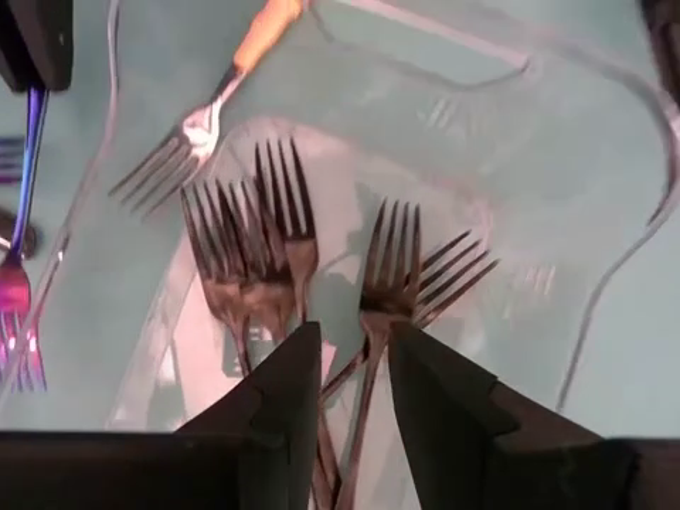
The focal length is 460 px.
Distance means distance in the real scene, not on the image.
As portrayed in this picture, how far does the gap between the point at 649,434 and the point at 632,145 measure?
0.14 metres

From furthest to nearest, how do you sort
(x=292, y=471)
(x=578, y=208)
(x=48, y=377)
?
1. (x=578, y=208)
2. (x=48, y=377)
3. (x=292, y=471)

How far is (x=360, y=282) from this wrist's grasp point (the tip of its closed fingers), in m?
0.12

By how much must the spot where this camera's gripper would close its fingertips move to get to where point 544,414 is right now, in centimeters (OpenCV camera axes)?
(2.6, 0.2, -4.4)

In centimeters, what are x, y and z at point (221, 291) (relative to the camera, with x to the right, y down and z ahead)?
(-5.7, 1.7, 21.8)

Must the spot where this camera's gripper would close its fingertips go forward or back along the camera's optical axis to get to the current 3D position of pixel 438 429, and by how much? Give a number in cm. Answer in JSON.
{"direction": "back", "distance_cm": 3.5}

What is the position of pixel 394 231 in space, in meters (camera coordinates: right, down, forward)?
(0.026, -0.011, 0.227)

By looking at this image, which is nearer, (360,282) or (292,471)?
(292,471)

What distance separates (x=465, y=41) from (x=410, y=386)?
0.702ft

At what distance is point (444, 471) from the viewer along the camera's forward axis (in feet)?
0.24

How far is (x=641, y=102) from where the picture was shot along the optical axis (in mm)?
247

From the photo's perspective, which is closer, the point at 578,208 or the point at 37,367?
the point at 37,367

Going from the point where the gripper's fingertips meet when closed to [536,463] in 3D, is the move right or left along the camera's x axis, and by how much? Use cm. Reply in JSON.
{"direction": "right", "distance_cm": 1.8}

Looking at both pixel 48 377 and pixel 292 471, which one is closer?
pixel 292 471

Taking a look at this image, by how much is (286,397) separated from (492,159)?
8.05 inches

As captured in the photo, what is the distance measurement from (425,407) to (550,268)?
0.593ft

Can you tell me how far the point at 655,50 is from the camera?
0.818ft

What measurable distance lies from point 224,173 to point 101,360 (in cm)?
11.1

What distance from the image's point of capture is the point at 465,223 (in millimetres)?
234

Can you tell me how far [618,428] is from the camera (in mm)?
229

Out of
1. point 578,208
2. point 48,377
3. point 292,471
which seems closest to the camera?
point 292,471

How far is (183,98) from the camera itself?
0.23 meters

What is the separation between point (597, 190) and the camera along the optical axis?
0.24 m

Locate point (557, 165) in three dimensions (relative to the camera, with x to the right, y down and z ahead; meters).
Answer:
(0.111, -0.046, 0.241)

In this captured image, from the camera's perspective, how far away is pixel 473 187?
0.24m

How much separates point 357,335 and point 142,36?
190 millimetres

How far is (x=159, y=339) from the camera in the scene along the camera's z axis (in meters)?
0.22
